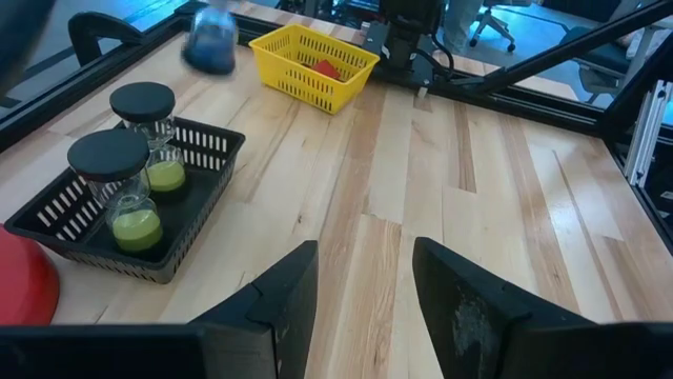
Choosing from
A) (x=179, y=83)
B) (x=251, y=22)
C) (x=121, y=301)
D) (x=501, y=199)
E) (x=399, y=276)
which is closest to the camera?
(x=121, y=301)

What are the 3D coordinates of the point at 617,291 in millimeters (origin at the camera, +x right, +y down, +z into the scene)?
(283, 100, 342)

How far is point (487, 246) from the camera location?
1.160 feet

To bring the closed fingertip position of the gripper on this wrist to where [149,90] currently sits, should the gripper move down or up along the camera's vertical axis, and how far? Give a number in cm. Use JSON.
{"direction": "up", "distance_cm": 10.2}

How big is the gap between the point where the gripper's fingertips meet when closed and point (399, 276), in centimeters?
21.5

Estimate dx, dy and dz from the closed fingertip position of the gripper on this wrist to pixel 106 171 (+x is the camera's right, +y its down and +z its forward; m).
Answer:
(-0.155, -0.033, 0.101)

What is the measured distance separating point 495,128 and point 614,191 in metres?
0.177

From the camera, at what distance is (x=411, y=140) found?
461 mm

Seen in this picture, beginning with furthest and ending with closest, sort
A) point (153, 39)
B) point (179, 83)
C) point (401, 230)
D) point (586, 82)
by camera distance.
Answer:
point (586, 82)
point (153, 39)
point (179, 83)
point (401, 230)

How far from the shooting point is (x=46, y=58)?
1927 mm

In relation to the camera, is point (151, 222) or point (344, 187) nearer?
point (151, 222)

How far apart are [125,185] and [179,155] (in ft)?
0.359

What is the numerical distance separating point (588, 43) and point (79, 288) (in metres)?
0.645

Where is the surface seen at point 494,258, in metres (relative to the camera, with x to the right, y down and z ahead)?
(0.159, 0.067, 0.345)

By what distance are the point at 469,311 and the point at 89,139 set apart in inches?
10.00

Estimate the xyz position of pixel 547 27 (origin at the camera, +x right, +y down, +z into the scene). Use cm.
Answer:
(196.0, -155.0, 316.6)

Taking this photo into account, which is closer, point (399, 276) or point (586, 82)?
point (399, 276)

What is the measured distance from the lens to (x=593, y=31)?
46.1cm

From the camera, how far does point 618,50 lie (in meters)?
1.857

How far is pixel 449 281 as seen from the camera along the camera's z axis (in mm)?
80

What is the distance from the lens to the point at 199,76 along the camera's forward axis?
0.483 m

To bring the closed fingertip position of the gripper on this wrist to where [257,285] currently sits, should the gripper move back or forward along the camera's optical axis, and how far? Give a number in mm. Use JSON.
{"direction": "back", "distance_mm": 38}

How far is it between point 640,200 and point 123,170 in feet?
1.956

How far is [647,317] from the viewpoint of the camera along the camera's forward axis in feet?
1.069

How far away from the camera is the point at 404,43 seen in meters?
0.523

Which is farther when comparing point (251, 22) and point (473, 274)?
point (251, 22)

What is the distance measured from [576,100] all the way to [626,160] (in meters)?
0.172
